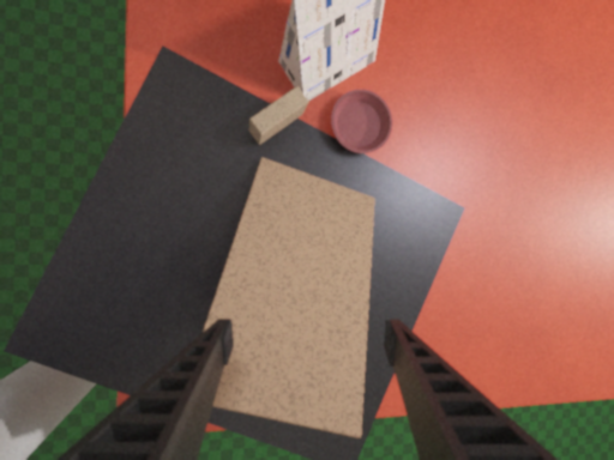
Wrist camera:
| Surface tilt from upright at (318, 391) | 58° |
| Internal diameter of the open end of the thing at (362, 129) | 5.9 cm |
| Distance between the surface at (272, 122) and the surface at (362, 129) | 10.3 cm |
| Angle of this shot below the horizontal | 79° |
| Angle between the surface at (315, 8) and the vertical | 25° |
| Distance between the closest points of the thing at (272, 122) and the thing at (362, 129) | 2.8 cm |
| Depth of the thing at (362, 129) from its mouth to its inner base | 1.0 cm |
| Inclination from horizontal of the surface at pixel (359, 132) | 0° |
